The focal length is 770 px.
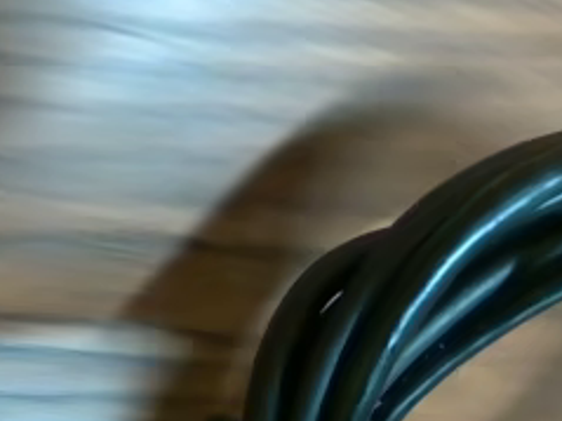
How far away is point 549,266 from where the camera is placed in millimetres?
99

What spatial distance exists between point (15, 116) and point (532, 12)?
0.082m

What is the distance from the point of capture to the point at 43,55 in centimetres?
9.8

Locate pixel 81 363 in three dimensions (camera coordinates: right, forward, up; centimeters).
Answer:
(-2.9, 11.2, -2.2)

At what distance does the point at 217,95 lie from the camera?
10.8 cm

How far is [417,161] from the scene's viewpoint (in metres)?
0.123

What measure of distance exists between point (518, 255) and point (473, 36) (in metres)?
0.040

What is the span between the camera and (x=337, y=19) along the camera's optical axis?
0.364ft

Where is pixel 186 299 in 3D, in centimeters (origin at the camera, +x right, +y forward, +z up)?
(-1.4, 11.5, -1.3)

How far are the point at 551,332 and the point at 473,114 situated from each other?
49 millimetres

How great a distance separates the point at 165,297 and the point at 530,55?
0.071 m

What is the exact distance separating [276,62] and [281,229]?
2.5 cm

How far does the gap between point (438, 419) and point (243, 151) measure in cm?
6.5

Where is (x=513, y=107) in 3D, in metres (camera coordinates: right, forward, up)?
(0.039, 0.127, 0.017)

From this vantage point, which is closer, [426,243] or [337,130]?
[426,243]

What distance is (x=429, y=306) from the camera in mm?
94

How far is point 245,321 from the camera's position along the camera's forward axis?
12.0 cm

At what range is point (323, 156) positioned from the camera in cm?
11.7

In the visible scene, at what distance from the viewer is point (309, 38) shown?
11.0cm
